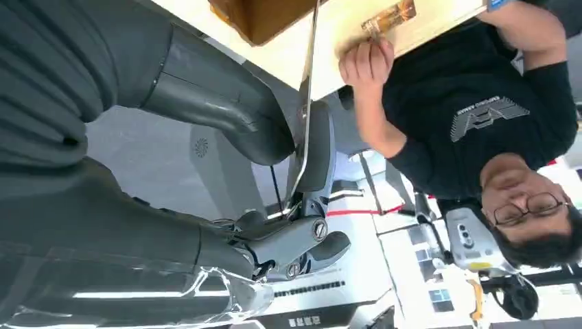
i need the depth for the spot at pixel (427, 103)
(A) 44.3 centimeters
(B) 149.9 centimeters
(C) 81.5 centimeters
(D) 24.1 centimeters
C
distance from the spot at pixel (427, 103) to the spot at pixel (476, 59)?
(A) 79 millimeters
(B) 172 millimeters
B
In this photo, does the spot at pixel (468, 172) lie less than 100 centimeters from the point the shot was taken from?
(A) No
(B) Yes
B
